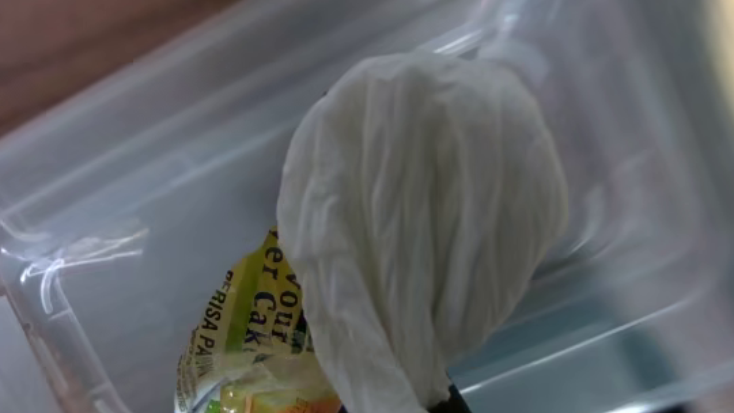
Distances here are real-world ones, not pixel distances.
I'd like to know the distance between the spot at pixel (650, 151) and the spot at pixel (552, 275). Answer in a sentence.
The 3D distance between the spot at pixel (650, 151) and the spot at pixel (552, 275) comes to 7.0 centimetres.
I'd like to know the distance between the spot at pixel (457, 291) and the spot at pixel (643, 18). Answer in a sentence.
The 3D distance between the spot at pixel (457, 291) and the spot at pixel (643, 18) comes to 17.7 centimetres.
I'd like to know the distance between the spot at pixel (563, 285) and the spot at pixel (14, 319). Answer in a sentence.
The 3D distance between the spot at pixel (563, 285) and the spot at pixel (14, 319) comes to 29.9 centimetres.
From the viewpoint of this shot, is the spot at pixel (643, 18) under 40 centimetres away?
yes
In this picture, how far from the camera is the spot at pixel (563, 285)? Answer in a sentence.
The estimated depth of the spot at pixel (563, 285) from the camera is 20.2 centimetres.
